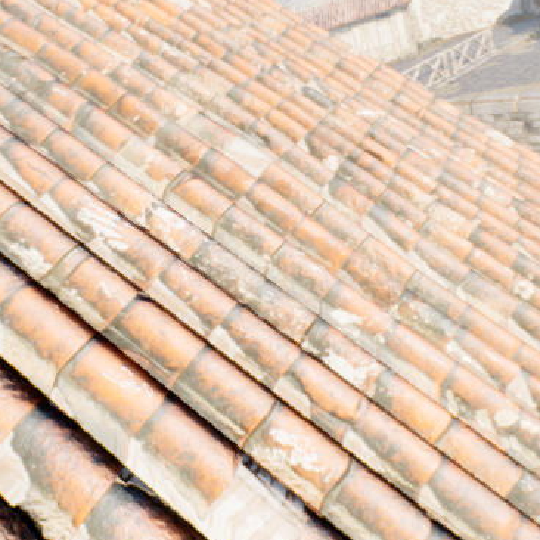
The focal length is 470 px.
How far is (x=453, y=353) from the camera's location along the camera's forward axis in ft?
5.80

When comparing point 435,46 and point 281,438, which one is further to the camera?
point 435,46

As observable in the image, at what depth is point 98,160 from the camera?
5.04 ft

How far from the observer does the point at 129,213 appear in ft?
4.99

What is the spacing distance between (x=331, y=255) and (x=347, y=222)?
25 cm

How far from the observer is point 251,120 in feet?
6.99

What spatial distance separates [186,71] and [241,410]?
1.73 m

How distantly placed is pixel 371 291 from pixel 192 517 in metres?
0.99

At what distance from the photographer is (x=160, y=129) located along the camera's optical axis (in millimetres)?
1807

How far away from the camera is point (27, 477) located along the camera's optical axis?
963mm

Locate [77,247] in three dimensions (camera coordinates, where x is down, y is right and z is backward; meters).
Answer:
(-0.07, -0.54, -1.26)

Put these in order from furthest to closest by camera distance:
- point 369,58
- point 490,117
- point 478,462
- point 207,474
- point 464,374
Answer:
point 490,117 > point 369,58 > point 464,374 > point 478,462 > point 207,474

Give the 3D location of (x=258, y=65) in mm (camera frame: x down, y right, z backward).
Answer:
(-1194, -67, -2624)

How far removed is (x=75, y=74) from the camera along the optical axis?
1.81 metres

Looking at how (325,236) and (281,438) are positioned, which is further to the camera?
(325,236)

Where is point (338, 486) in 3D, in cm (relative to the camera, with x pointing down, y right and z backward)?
(50, 15, -122)

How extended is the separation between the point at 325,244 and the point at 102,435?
103 centimetres

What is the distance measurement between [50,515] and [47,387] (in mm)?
257

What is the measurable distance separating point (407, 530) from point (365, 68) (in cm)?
293

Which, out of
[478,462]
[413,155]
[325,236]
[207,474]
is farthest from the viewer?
[413,155]

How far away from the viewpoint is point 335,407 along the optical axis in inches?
53.5

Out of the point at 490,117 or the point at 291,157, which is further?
the point at 490,117

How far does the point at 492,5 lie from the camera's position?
2872 cm
